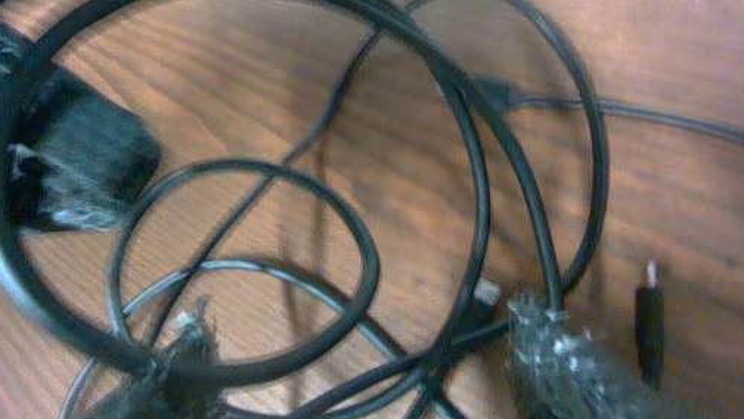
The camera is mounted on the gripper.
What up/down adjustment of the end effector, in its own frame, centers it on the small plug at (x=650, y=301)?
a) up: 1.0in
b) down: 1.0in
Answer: b
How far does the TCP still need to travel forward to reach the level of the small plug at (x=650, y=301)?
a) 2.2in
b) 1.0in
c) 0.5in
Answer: a
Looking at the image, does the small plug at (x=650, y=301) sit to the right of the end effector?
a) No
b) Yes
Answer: b
